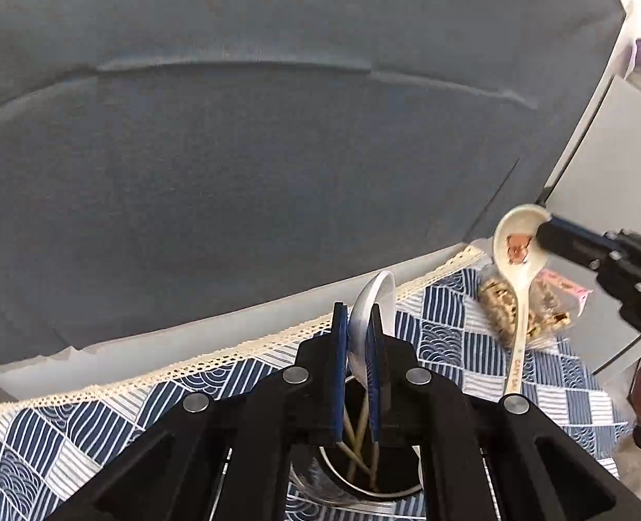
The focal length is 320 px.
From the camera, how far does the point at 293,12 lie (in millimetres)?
167

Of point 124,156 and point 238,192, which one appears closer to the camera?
point 124,156

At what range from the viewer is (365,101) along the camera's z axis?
25.1cm

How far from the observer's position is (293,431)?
72mm

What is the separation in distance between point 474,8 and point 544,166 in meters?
0.462

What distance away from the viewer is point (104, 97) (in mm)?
153

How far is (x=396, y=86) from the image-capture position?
0.821 ft

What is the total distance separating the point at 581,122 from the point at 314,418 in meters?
0.822

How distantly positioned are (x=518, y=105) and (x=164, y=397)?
23.07 inches

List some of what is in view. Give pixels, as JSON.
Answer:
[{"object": "steel cup", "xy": [370, 481]}, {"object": "white spoon", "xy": [360, 321]}]

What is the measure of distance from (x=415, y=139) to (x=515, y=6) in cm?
20.3

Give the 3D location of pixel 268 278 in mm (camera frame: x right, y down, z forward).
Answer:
(-64, 22, 387)

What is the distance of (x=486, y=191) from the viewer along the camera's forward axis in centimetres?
48.0

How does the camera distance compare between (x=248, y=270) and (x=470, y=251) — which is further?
(x=470, y=251)

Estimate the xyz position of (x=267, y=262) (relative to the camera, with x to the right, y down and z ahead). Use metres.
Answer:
(-0.060, 0.002, 0.361)

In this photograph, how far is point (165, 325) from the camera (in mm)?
363

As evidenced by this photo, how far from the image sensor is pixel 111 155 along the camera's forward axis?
0.609ft

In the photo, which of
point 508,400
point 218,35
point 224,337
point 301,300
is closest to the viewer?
point 508,400
